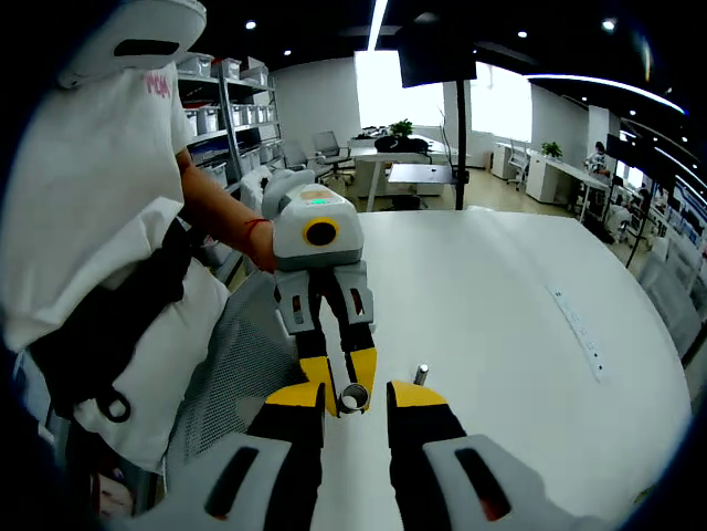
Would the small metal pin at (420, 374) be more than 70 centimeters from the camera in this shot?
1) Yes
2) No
2)
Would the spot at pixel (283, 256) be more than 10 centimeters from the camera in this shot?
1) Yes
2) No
1)
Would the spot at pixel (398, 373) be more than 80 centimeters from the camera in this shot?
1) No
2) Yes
1)
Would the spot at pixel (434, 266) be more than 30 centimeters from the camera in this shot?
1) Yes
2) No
1)
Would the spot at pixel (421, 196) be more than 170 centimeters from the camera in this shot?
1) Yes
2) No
1)
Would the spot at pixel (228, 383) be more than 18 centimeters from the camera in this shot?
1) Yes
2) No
1)
